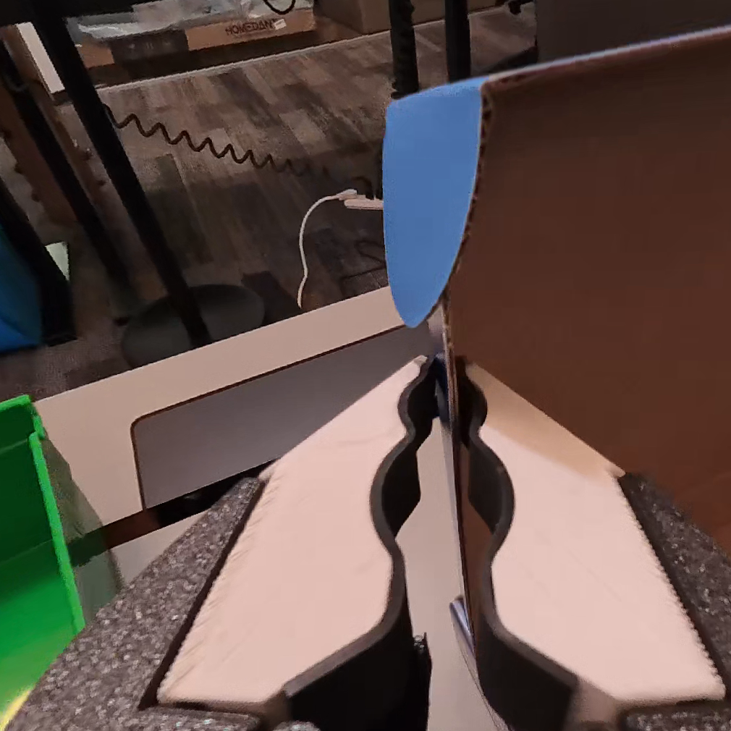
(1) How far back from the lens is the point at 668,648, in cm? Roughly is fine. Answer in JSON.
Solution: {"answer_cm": 6}
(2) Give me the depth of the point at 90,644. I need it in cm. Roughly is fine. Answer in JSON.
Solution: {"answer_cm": 7}
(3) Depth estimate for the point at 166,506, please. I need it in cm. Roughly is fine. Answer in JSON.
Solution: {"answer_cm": 42}
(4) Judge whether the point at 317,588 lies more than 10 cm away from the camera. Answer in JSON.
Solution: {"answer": false}
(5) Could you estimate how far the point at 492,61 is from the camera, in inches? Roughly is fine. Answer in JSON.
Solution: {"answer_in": 122}
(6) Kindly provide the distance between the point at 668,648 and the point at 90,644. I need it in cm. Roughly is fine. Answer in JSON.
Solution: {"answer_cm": 7}
